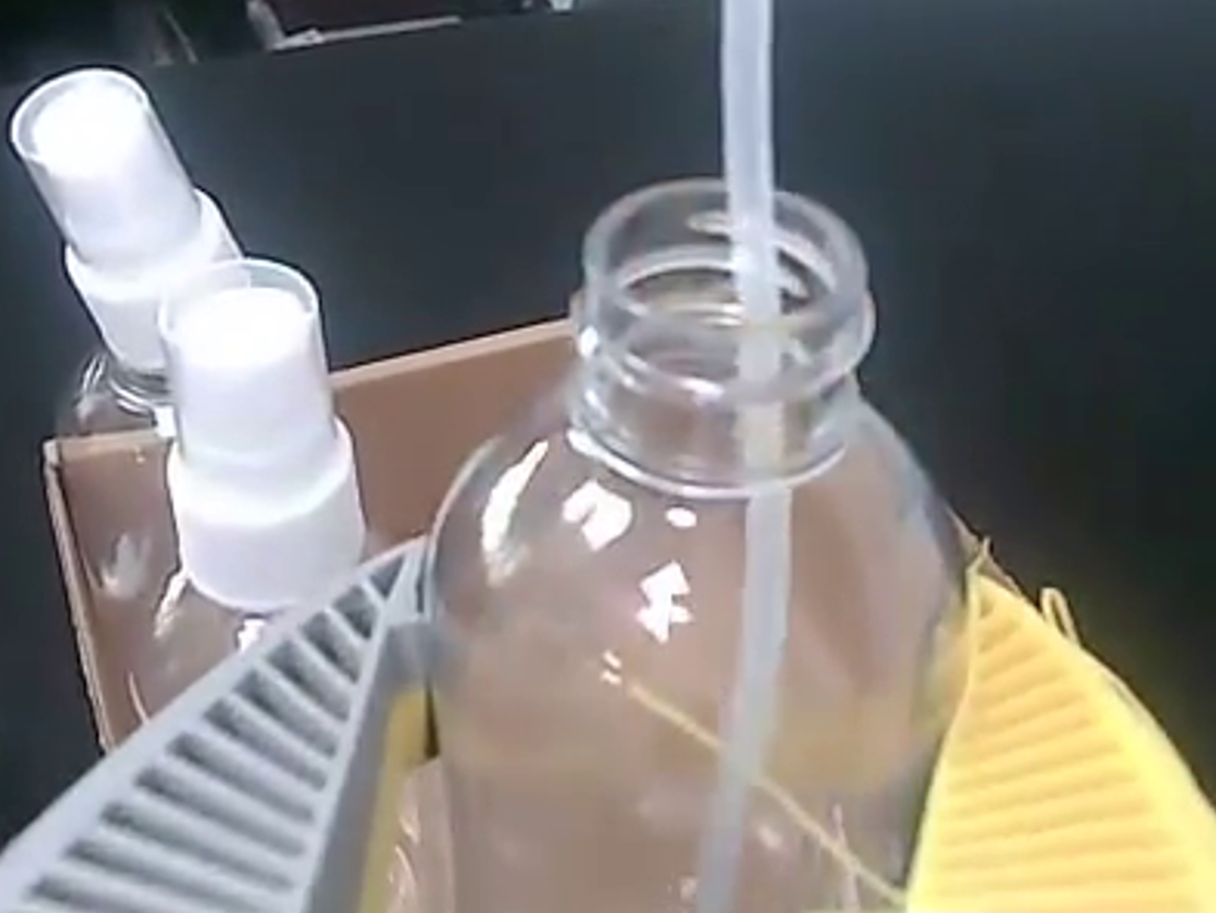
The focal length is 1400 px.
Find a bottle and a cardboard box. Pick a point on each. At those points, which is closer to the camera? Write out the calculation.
Bottle: at (589, 540), depth: about 10.1 cm
Cardboard box: at (422, 410), depth: about 31.5 cm
Compare the depths: 10.1 < 31.5
Closer to the camera: bottle
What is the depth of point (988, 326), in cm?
41.1
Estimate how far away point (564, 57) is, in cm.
50.6
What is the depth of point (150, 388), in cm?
20.7
